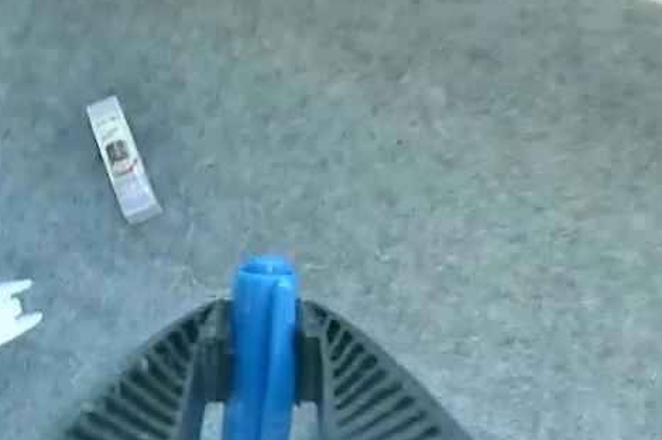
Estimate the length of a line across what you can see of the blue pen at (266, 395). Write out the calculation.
Physical span ≈ 1.2 cm
Endpoints: (232, 393), (293, 398)
Apparent span = √((293 − 232)² + (398 − 393)²) = 61 px
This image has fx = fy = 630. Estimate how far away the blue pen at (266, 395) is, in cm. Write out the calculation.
Distance from the camera = focal length × physical span / apparent span = 630 × 1.2 / 61 = 12.4 cm
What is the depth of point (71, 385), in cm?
27.9
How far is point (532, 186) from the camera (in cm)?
30.4
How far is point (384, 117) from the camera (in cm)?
31.7
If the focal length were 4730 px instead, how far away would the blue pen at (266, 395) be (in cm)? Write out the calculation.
Distance from the camera = focal length × physical span / apparent span = 4730 × 1.2 / 61 = 93.0 cm
